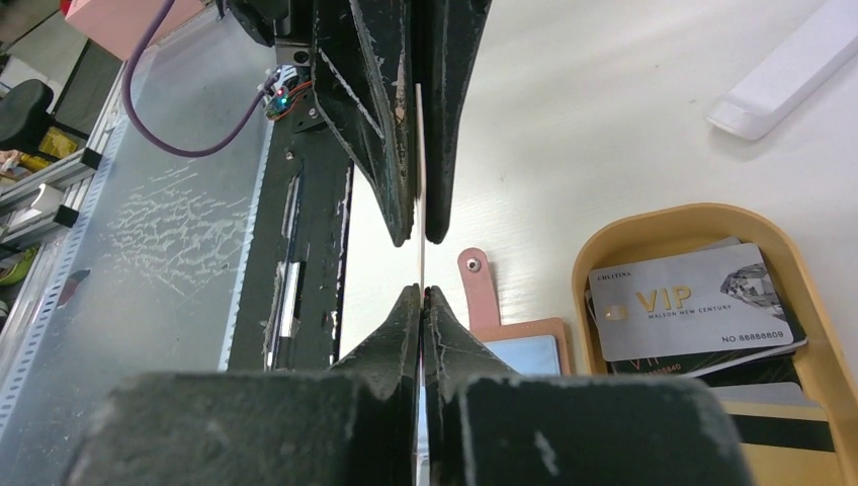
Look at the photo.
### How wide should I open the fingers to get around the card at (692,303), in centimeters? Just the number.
5.3

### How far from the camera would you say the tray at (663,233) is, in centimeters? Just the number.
24.1

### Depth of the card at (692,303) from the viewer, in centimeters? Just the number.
22.7

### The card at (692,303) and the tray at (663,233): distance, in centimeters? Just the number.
4.0

